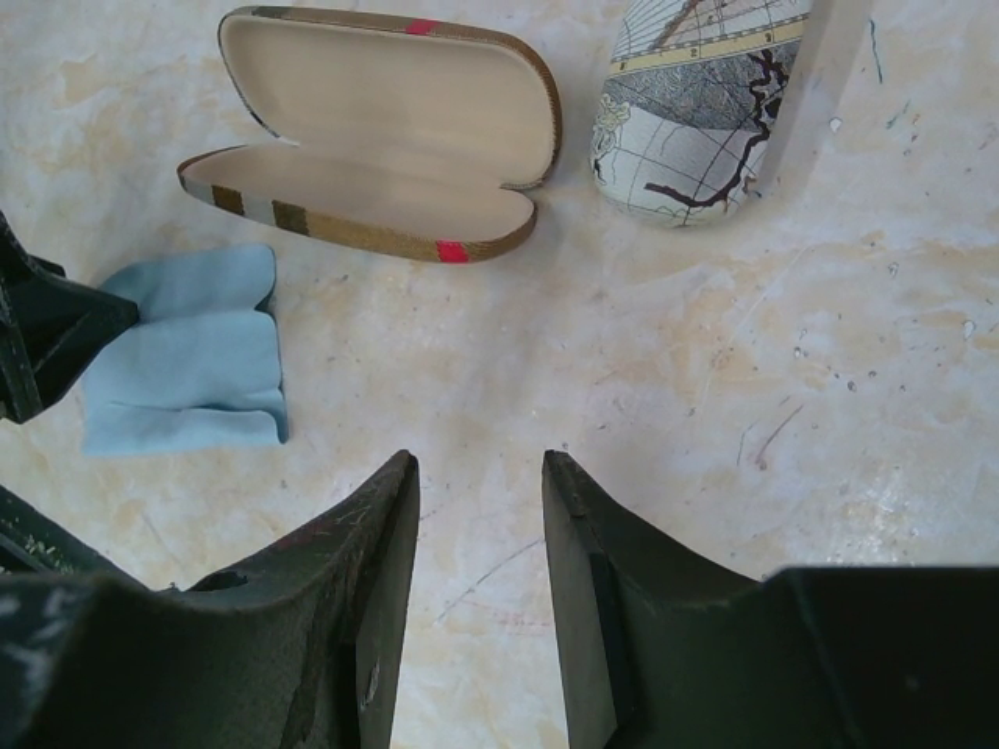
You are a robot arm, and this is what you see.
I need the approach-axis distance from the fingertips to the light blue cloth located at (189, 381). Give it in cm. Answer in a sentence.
In the pointing direction, the distance still to close between the jaws and the light blue cloth located at (189, 381) is 12.1 cm.
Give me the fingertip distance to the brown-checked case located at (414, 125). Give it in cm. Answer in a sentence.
The separation between the fingertips and the brown-checked case located at (414, 125) measures 18.8 cm.
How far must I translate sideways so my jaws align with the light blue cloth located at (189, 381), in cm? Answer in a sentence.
The side-to-side move that centers the gripper on the light blue cloth located at (189, 381) is 15.6 cm to the left.
